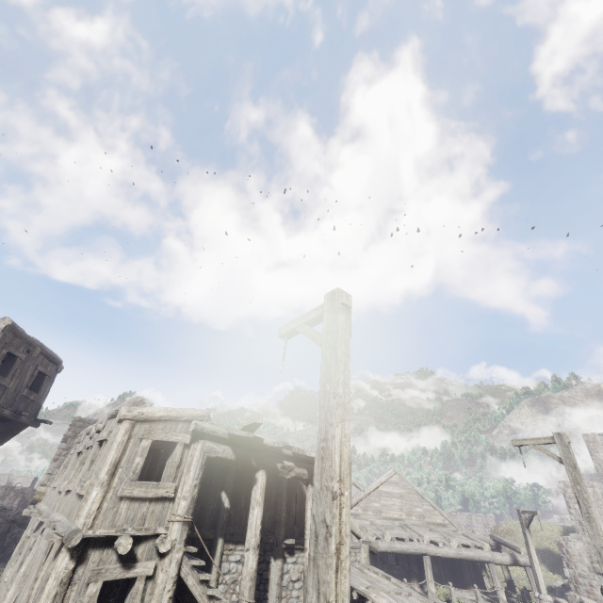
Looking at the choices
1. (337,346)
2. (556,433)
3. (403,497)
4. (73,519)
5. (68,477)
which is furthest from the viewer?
(403,497)

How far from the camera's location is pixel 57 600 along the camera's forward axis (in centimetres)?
595

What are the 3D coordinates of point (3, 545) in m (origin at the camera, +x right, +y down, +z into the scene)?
(-15.58, 12.77, 15.75)

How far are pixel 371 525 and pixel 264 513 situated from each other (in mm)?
10630

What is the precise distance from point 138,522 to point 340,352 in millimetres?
7338

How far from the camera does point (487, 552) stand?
17.7 metres

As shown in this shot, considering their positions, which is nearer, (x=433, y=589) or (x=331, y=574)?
(x=331, y=574)

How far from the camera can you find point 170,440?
8.38 meters

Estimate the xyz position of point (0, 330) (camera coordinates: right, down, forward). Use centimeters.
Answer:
(-1190, 114, 1192)

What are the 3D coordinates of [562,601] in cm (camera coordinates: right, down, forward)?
(1500, 1722, 1730)

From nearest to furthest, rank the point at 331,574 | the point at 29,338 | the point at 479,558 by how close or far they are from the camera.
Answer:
the point at 331,574, the point at 29,338, the point at 479,558

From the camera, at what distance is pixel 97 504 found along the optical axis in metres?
6.92

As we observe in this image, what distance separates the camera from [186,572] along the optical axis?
740 centimetres

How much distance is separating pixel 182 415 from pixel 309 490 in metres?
5.30

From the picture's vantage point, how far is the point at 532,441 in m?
9.89

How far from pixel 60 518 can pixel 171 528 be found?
2.96 metres

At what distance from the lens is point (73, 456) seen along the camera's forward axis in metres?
12.3

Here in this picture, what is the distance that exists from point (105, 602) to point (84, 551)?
16.6ft

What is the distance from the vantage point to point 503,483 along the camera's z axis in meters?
67.4

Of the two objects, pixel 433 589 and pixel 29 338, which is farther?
pixel 433 589

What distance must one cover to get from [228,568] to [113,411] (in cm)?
638

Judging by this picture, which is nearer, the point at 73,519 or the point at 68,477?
the point at 73,519

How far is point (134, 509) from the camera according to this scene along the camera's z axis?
7.38m
